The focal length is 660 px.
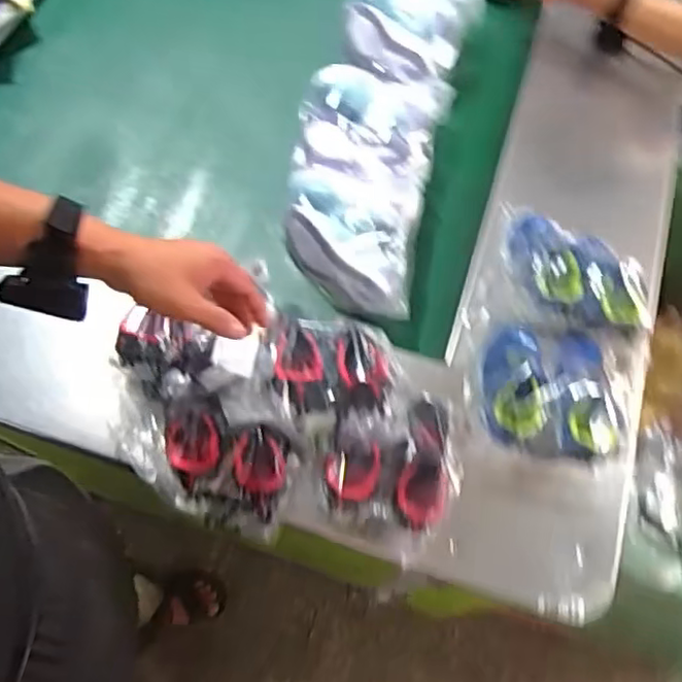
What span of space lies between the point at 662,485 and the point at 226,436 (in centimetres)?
94.0

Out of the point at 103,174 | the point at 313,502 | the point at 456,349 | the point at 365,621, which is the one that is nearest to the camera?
the point at 313,502

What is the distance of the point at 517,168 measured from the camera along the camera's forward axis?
1.398 m

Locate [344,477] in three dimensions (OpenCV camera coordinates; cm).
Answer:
(0.4, 14.4, 69.8)

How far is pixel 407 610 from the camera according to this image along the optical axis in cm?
138.0

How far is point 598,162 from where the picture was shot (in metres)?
1.290

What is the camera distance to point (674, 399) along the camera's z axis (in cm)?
133.6

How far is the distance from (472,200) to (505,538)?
0.554 meters

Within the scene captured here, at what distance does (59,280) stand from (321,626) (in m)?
1.055

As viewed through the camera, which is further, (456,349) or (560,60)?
(560,60)

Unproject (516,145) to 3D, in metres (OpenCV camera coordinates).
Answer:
(0.357, -0.397, 1.345)

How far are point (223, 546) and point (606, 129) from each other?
1.113 metres

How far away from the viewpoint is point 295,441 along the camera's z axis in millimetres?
710

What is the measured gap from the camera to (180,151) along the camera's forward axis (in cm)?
104.6

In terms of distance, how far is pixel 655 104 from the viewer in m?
1.133

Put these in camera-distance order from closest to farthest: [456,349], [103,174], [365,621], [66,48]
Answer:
[456,349] < [103,174] < [66,48] < [365,621]

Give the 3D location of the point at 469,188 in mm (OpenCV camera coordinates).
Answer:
(206, -246, 1065)

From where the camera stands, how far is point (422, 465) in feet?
2.276

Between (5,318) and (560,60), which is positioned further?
(560,60)

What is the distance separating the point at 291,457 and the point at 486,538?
0.791ft

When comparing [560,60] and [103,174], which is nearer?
[103,174]

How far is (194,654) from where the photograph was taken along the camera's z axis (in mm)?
1352

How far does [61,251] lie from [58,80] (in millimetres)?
653
